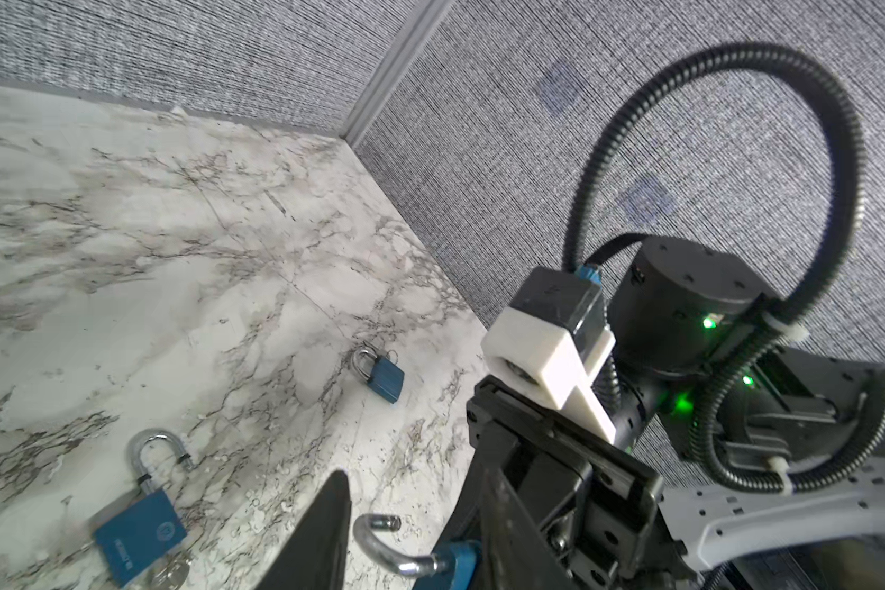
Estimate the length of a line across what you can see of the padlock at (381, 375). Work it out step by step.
Real span ≈ 7.0 cm
Edge pixels: (353, 354), (401, 390)
Span in pixels = √((401 - 353)² + (390 - 354)²) = 60 px
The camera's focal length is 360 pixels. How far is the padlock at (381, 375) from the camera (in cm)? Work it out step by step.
Depth = focal length · real span / span in pixels = 360 · 7.0 / 60 = 42.0 cm
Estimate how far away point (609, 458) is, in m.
0.172
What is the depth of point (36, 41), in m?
0.356
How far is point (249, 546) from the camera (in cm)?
25.8
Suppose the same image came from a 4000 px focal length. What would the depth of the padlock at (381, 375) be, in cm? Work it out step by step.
Depth = focal length · real span / span in pixels = 4000 · 7.0 / 60 = 466.7 cm
